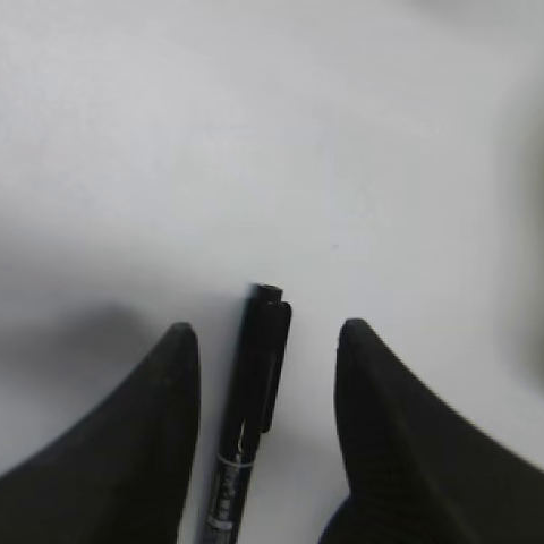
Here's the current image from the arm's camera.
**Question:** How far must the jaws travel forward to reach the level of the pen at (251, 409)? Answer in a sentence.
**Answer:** The forward offset of the pen at (251, 409) from the gripper's fingertips along the tool axis is 2.2 cm.

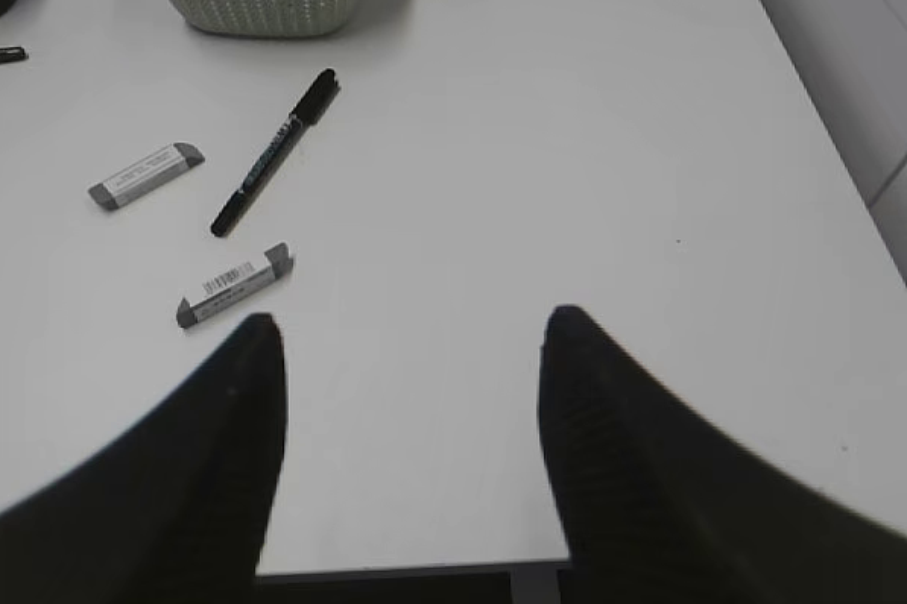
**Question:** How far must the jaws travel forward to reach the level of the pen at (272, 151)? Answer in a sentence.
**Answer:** The forward offset of the pen at (272, 151) from the gripper's fingertips along the tool axis is 31.9 cm.

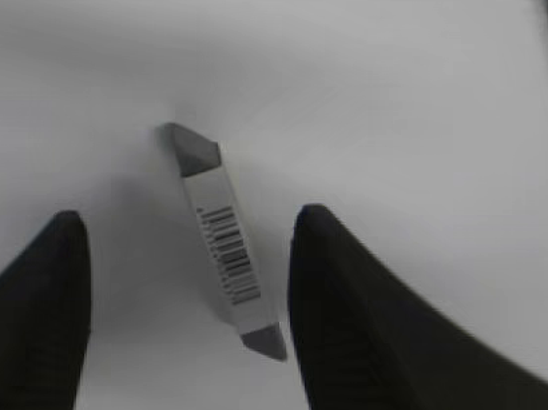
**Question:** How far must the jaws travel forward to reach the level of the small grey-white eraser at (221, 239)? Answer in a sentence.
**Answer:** The forward offset of the small grey-white eraser at (221, 239) from the gripper's fingertips along the tool axis is 2.6 cm.

